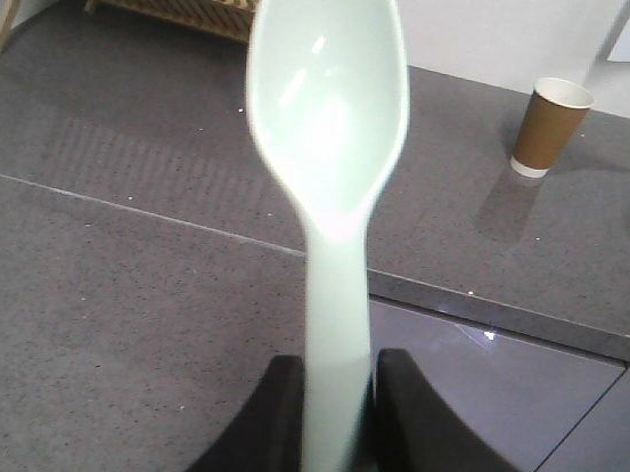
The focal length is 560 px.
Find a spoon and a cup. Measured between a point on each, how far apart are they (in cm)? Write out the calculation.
Spoon: at (327, 65), depth ~ 14.4 cm
Cup: at (559, 103), depth ~ 84.8 cm
Offset across the image ~ 38.0 cm
Depth offset = 84.8 - 14.4 = 70.4 cm
Total distance = sqrt(offset across the image**2 + depth offset**2) = sqrt(38.0**2 + 70.4**2) = 80.0 cm
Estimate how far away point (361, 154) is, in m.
0.14
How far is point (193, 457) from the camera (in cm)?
48.1
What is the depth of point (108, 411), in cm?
49.5
